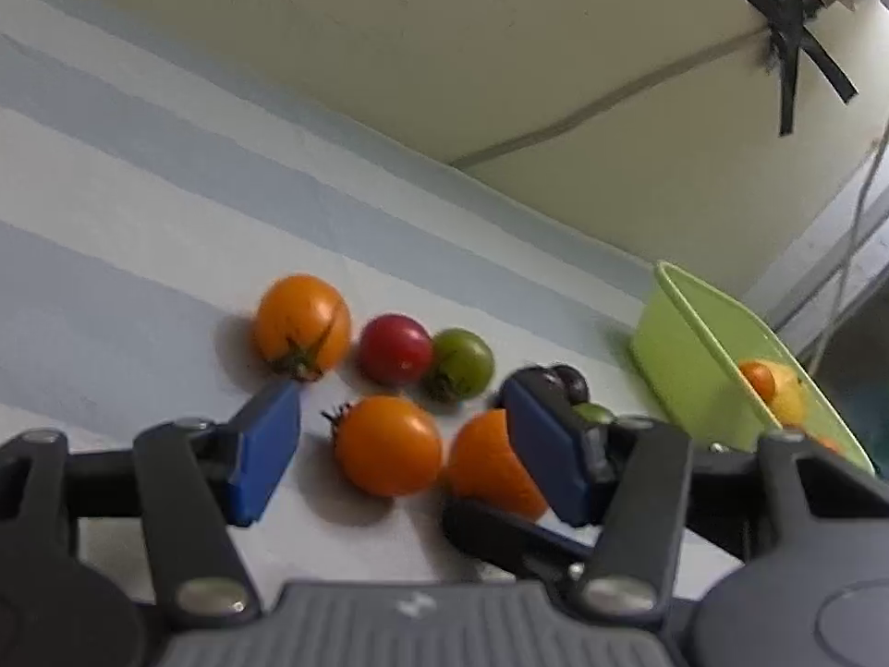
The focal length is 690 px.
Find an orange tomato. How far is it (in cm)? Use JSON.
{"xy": [303, 323], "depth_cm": 20.1}
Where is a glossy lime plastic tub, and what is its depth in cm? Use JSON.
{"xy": [688, 345], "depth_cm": 37.0}
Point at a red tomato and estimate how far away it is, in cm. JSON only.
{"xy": [395, 348], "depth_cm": 22.9}
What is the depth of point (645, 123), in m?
0.548
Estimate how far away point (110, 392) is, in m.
0.163
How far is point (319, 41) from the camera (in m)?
0.432
